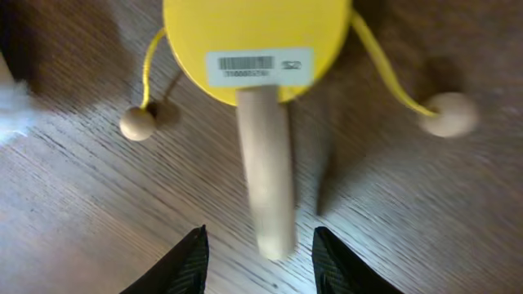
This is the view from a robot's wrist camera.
To center the yellow disc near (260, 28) on the gripper's axis, what sideways and vertical motion is required in inches?

right 0.0 inches, up 2.7 inches

